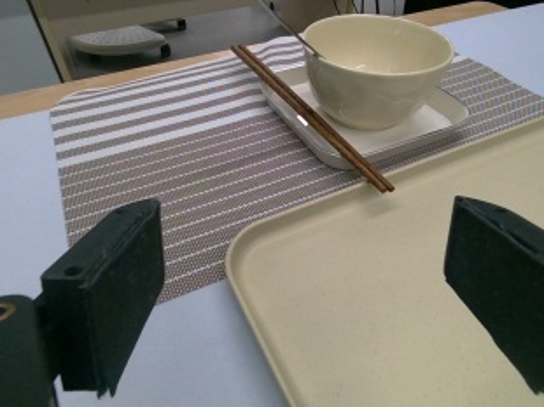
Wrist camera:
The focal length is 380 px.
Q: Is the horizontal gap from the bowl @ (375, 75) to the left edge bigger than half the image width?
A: Yes
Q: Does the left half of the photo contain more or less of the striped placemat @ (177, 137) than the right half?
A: More
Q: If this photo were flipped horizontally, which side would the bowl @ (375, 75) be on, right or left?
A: Left
